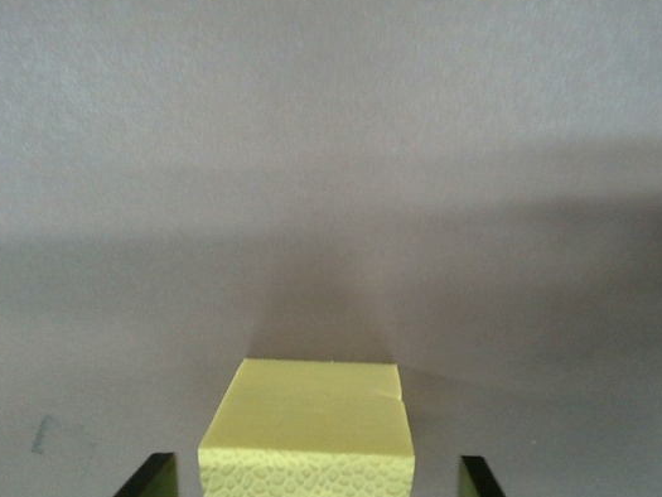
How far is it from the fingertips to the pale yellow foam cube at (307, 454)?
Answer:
roughly 0.038 m
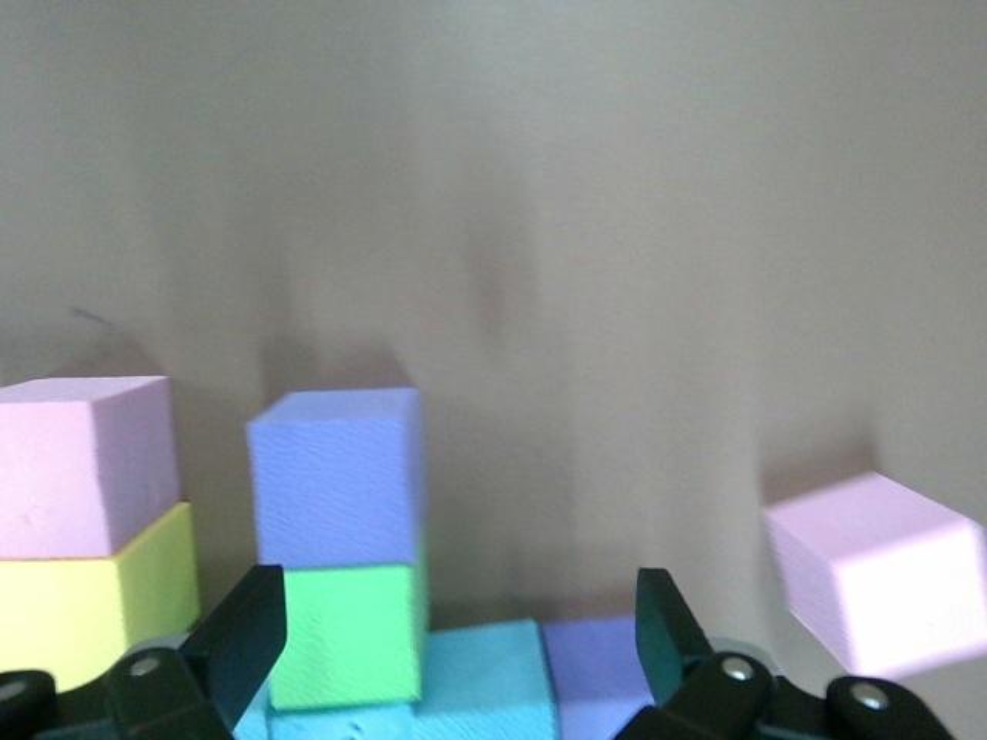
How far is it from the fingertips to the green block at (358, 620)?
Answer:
roughly 0.091 m
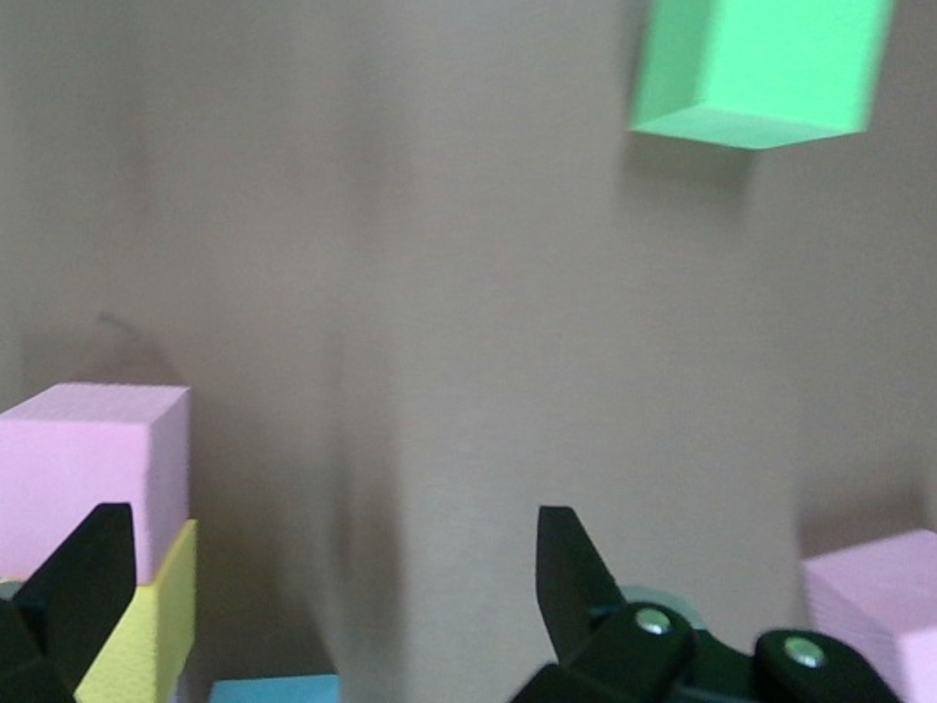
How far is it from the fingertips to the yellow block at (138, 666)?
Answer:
roughly 0.145 m
